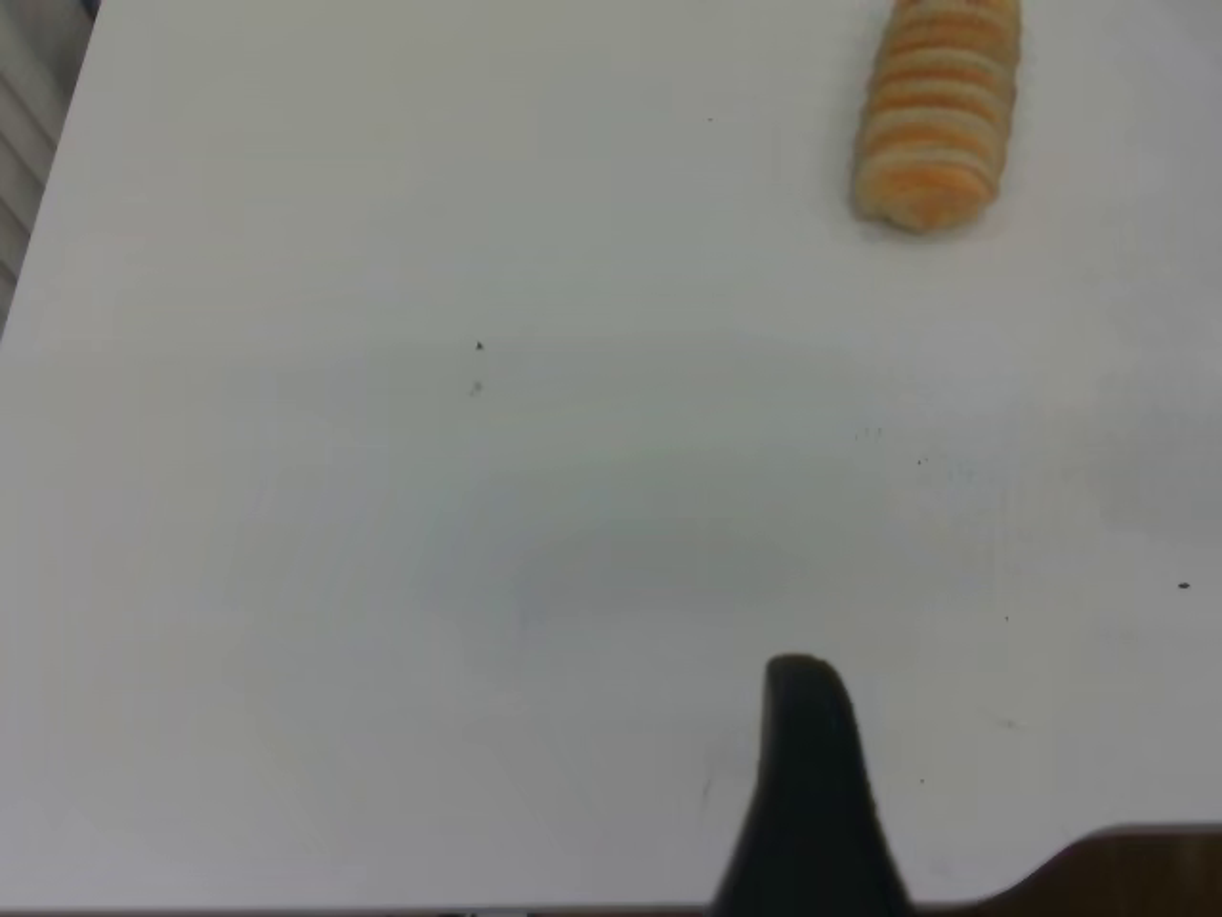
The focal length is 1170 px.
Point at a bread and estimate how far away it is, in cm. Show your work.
Position in the image: (936, 113)
Edges: (865, 100), (1010, 124)
Span in the image = sqrt((1010 - 865)^2 + (124 - 100)^2) = 147 px
Real span: about 6.4 cm
Distance = focal length * real span / span in the image = 1170 * 6.4 / 147 = 50.9 cm
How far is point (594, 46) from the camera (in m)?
0.583
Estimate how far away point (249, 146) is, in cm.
56.0
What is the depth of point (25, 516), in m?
0.475
